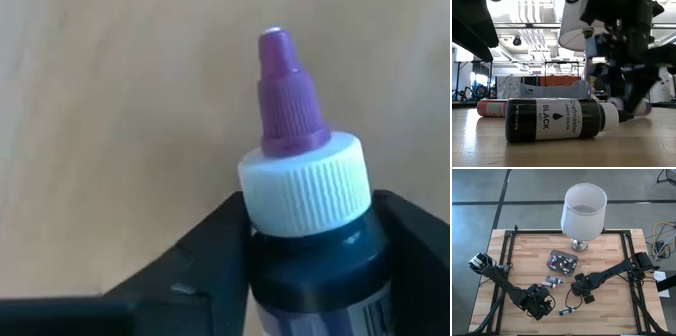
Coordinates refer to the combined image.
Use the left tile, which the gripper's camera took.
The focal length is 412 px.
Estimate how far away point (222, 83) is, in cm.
11.1
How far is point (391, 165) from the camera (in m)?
0.119
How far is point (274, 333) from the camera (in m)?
0.087
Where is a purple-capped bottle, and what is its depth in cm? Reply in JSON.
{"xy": [303, 185], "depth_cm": 8.0}
